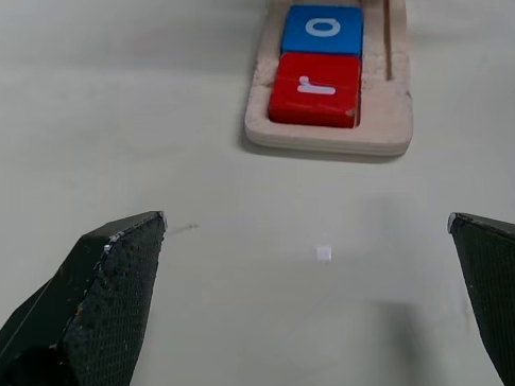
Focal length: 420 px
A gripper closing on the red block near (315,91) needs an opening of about 31 millimetres.
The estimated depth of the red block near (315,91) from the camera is 151 millimetres.
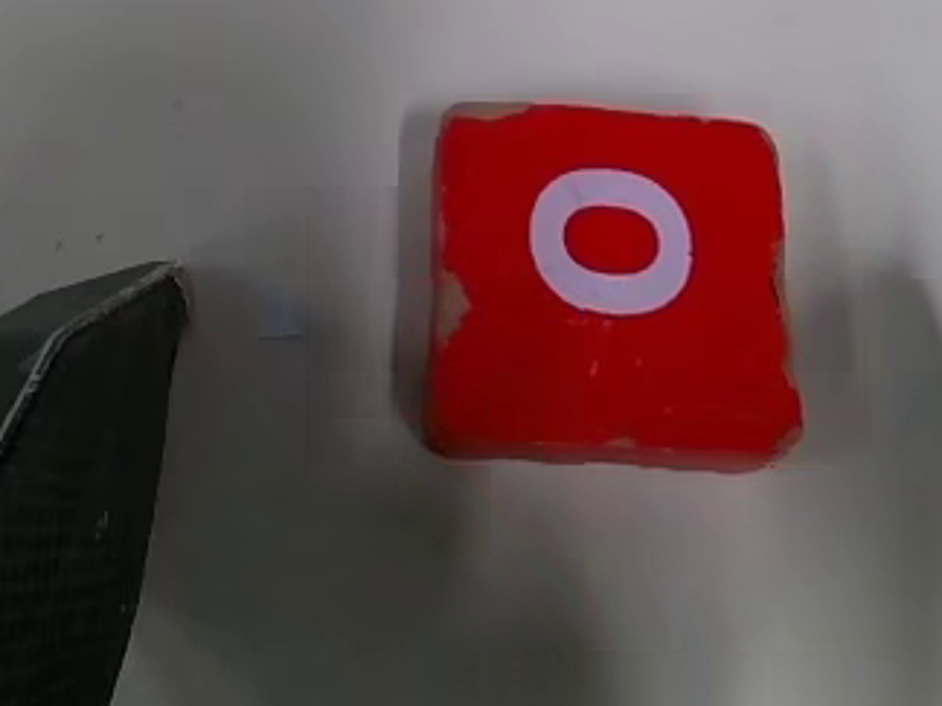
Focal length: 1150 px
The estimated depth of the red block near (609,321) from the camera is 98 millimetres.
